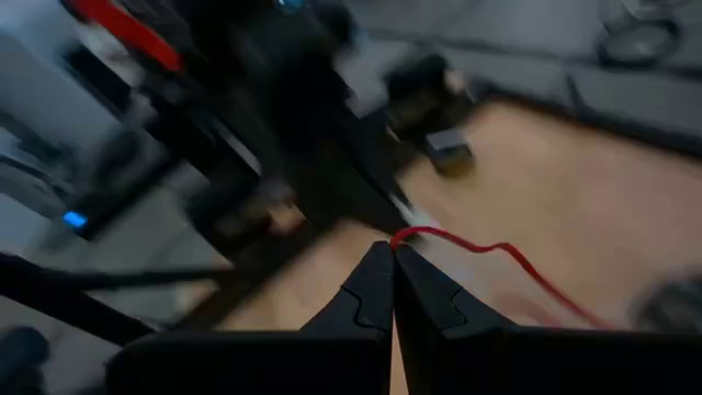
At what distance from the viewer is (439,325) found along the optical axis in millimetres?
61

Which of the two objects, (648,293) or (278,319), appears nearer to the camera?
(648,293)

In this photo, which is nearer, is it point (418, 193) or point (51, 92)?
point (418, 193)

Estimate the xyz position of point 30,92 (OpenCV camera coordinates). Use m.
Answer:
(-3.668, -1.198, 3.992)

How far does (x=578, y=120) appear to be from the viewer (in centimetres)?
48.8

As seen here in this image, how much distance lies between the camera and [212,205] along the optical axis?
19.5cm

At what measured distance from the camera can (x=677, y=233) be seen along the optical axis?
0.35m

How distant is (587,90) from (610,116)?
4.297 feet

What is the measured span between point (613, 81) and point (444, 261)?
1515mm

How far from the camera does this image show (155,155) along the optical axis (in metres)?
0.85

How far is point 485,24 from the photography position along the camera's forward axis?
2.40 m

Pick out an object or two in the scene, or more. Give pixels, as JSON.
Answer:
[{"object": "red band", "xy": [428, 230]}]

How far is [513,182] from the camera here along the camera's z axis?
0.49 meters

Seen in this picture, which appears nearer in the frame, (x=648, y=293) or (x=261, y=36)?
(x=261, y=36)

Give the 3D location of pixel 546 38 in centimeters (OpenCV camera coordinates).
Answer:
(104.7, -87.1, 192.8)

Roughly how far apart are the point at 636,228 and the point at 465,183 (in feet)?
0.71

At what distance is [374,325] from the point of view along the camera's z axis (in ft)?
0.20
